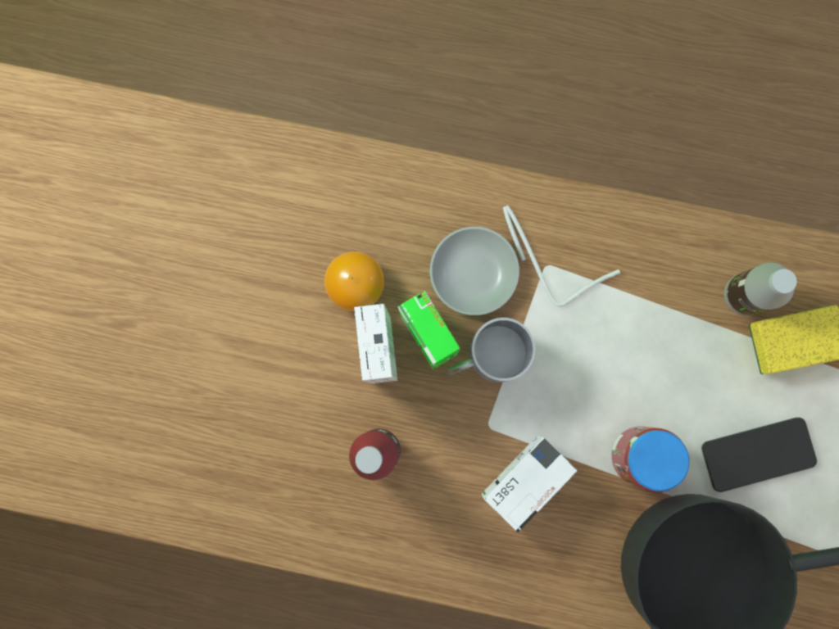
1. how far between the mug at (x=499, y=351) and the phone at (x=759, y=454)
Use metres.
0.38
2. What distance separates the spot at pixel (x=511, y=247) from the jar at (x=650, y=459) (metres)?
0.34
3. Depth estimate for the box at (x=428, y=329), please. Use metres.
1.22
